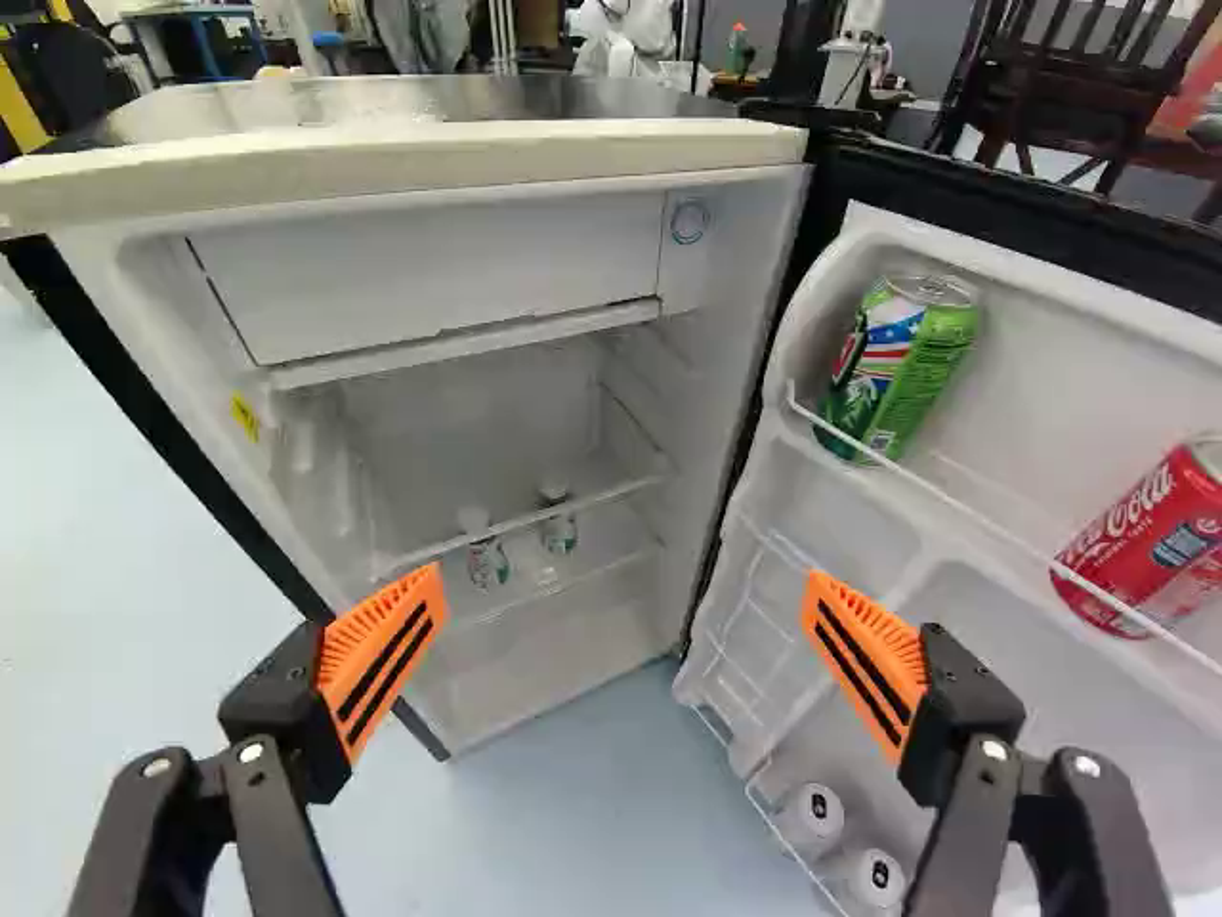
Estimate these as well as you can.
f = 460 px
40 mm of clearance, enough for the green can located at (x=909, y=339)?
No
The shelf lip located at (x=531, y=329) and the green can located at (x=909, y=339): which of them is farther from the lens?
The shelf lip is farther.
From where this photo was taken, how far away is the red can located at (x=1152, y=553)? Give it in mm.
Approximately 210 mm.
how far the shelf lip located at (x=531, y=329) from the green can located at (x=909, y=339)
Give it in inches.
Roughly 11.8 in in a straight line.
